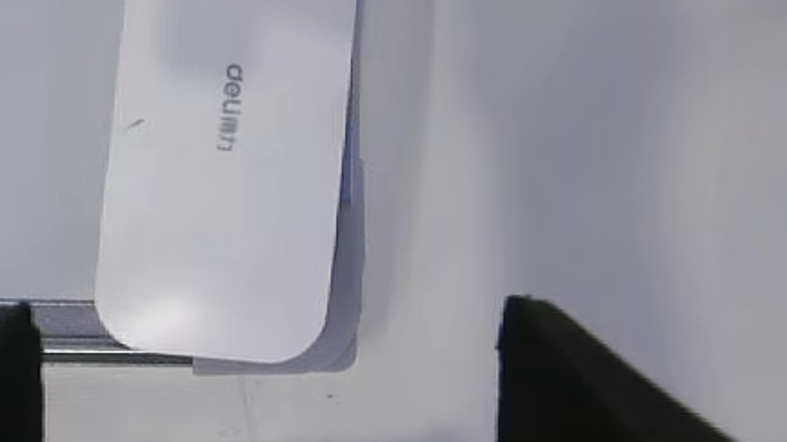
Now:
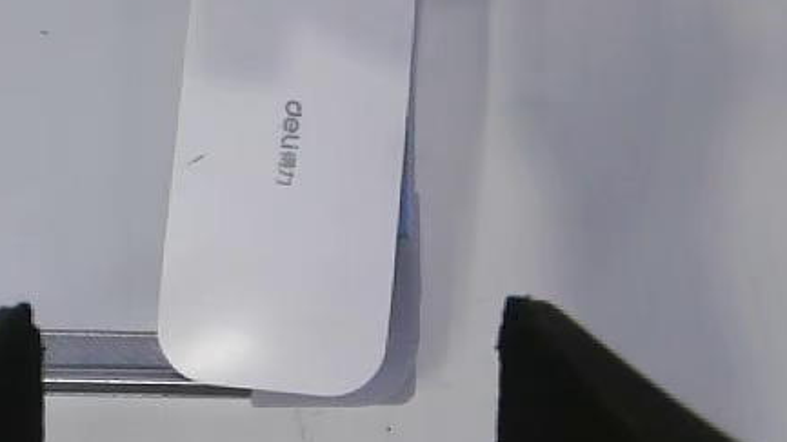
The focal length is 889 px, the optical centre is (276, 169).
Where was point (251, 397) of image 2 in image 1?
[192, 365]
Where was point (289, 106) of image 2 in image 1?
[230, 70]
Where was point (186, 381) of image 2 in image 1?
[125, 349]
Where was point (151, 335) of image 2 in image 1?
[89, 304]
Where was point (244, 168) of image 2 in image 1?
[184, 134]
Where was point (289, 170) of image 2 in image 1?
[230, 135]
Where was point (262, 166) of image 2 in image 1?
[203, 132]
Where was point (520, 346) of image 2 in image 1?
on the gripper
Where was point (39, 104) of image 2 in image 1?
out of view
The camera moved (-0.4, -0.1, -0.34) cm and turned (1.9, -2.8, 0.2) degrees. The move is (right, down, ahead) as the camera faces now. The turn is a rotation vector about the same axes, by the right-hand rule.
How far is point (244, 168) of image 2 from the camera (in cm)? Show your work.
Match in image 1: (184, 134)
Lens distortion: small
Without the rotation = (184, 134) rotated by (-1.9, 2.8, -0.2) degrees = (228, 164)
Parallax in x = 228 - 244 = -16 px
Pixels from centre = 228 - 276 = -48 px
Depth = (focal length * move right - pixels from centre * move ahead) / parallax = (889 * (-0.4) - (-48) * (-0.34)) / (-16) = (-355.6 - 16.32) / (-16) = -371.92 / (-16) = 23.2 cm
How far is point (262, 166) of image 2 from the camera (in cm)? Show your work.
Match in image 1: (203, 132)
Lens distortion: small
Without the rotation = (203, 132) rotated by (-1.9, 2.8, -0.2) degrees = (247, 162)
Parallax in x = 247 - 262 = -15 px
Pixels from centre = 247 - 276 = -29 px
Depth = (focal length * move right - pixels from centre * move ahead) / parallax = (889 * (-0.4) - (-29) * (-0.34)) / (-15) = (-355.6 - 9.86) / (-15) = -365.46 / (-15) = 24.4 cm
